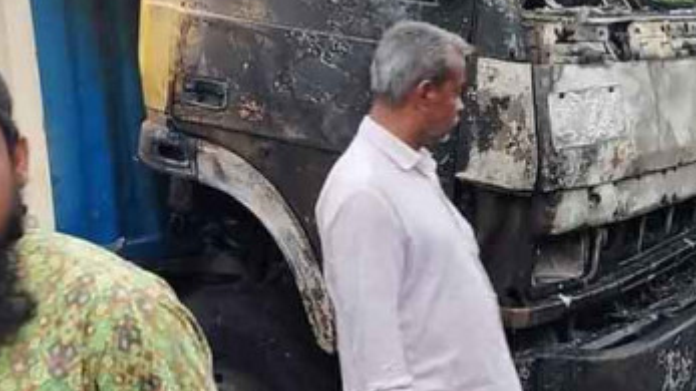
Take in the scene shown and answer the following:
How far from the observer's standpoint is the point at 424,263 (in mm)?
2276

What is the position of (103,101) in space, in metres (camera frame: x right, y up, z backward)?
(-0.80, 0.31, -3.83)

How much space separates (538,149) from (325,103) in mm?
630

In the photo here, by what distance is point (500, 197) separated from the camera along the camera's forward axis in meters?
3.05

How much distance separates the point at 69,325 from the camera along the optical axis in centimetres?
137

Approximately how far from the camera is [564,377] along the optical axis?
2.93m

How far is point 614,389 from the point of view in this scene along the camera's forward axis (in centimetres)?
290

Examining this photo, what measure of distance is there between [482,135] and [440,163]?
0.15 m

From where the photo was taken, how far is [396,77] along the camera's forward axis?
2.38m

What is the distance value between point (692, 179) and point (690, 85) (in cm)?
32

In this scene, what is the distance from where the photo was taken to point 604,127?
3129 mm

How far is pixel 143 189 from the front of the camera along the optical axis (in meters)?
3.94

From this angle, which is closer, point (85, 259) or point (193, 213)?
point (85, 259)

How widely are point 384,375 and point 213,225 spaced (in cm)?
159

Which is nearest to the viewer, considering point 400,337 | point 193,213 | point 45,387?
point 45,387

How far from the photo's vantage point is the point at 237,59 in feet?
11.0

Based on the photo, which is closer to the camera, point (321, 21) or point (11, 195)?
point (11, 195)

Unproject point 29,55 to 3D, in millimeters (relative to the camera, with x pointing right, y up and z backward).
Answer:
(-1005, 445, -3710)

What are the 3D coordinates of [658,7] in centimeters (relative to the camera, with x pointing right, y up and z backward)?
(125, 76, -446)

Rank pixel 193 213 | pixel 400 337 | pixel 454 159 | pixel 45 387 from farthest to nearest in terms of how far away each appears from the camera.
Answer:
1. pixel 193 213
2. pixel 454 159
3. pixel 400 337
4. pixel 45 387

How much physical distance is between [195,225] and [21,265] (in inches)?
92.3

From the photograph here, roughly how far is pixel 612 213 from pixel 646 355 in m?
0.45
